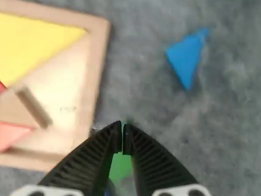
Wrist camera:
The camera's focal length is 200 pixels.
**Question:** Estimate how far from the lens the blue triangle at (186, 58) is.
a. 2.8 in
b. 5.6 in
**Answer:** b.

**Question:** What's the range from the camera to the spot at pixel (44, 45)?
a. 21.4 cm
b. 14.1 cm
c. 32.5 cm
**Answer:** b.

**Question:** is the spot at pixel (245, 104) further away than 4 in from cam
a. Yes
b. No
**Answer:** a.

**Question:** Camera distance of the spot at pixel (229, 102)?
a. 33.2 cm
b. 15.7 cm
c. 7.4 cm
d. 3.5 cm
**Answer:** b.

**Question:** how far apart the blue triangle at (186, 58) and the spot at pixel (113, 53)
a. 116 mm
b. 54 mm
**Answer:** b.

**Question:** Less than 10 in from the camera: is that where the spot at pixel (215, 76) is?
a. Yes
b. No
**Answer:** a.

